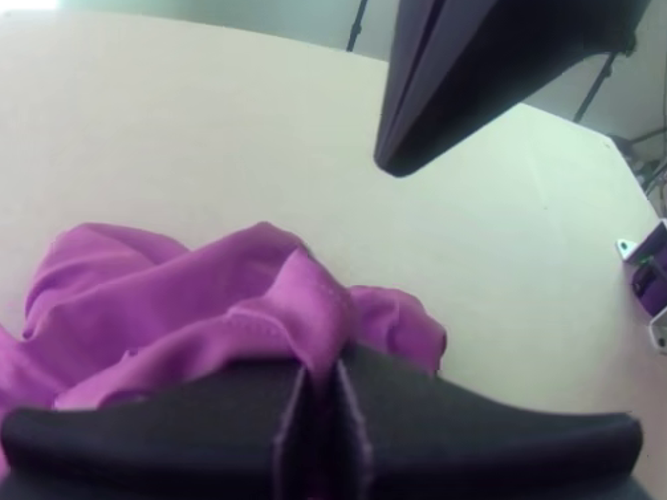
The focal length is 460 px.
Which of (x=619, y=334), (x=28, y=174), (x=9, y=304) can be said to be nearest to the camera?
(x=9, y=304)

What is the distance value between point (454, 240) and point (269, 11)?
59.59 inches

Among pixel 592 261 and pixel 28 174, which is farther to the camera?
pixel 592 261

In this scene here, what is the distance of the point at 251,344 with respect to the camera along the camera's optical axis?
0.079 m

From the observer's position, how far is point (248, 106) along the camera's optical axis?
1.079 ft

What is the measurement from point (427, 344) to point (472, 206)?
0.158 m

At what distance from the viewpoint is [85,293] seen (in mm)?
159

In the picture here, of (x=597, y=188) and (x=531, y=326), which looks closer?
(x=531, y=326)

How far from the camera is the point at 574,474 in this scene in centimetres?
4.0

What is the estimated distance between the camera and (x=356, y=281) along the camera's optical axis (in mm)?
250

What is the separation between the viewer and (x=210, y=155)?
0.285 metres

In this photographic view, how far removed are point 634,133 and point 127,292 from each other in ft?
5.957

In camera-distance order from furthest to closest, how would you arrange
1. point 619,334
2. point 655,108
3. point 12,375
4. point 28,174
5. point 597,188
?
point 655,108, point 597,188, point 619,334, point 28,174, point 12,375

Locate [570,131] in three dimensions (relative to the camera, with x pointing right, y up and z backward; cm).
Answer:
(27.3, 13.2, -46.3)

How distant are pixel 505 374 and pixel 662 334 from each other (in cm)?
16.7

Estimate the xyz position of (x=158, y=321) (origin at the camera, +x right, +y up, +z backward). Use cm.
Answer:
(-6.7, -2.8, -16.6)

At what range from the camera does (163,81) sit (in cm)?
32.5

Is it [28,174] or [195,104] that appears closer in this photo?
[28,174]

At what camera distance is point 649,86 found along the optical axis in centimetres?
124.2

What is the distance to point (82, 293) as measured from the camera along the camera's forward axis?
15.9 centimetres

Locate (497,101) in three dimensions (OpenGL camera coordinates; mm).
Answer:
(45, 40, -114)

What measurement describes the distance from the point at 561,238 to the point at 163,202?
0.287 meters

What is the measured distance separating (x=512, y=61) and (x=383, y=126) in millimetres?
40
